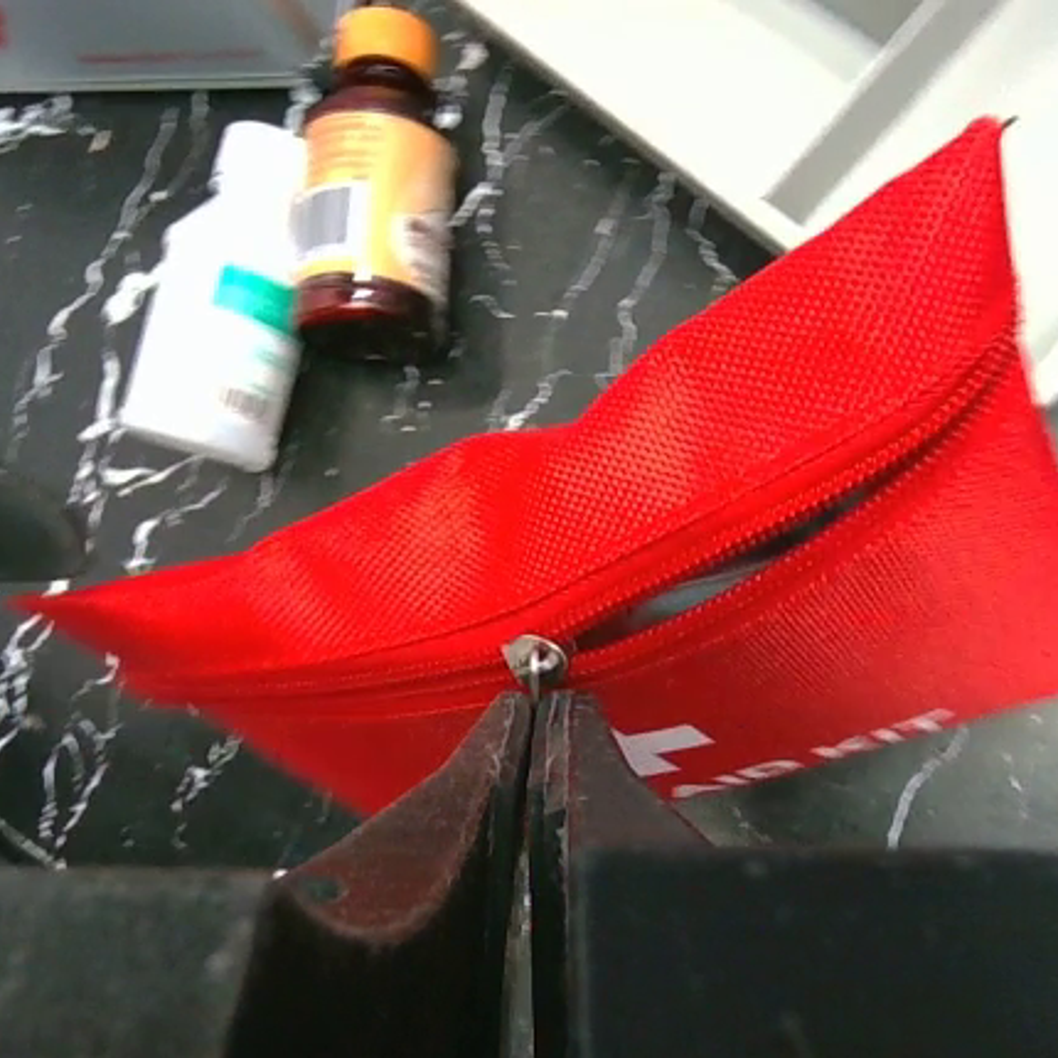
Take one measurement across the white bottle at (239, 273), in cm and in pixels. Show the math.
True size ≈ 10.2 cm
Edge pixels: (193, 453), (276, 129)
Size in pixels = sqrt((276 - 193)^2 + (453 - 129)^2) = 334 px
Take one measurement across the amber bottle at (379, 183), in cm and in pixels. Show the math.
True size ≈ 4.1 cm
Edge pixels: (305, 179), (450, 187)
Size in pixels = sqrt((450 - 305)^2 + (187 - 179)^2) = 145 px
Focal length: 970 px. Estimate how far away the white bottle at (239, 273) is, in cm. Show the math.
Distance = focal length * true size / size in pixels = 970 * 10.2 / 334 = 29.6 cm
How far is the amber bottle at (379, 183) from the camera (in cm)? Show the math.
Distance = focal length * true size / size in pixels = 970 * 4.1 / 145 = 27.4 cm
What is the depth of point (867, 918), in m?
0.032
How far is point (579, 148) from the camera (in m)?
0.298
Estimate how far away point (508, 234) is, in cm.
30.2
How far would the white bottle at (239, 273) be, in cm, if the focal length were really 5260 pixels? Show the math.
Distance = focal length * true size / size in pixels = 5260 * 10.2 / 334 = 160.6 cm
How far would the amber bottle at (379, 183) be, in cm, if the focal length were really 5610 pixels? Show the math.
Distance = focal length * true size / size in pixels = 5610 * 4.1 / 145 = 158.6 cm
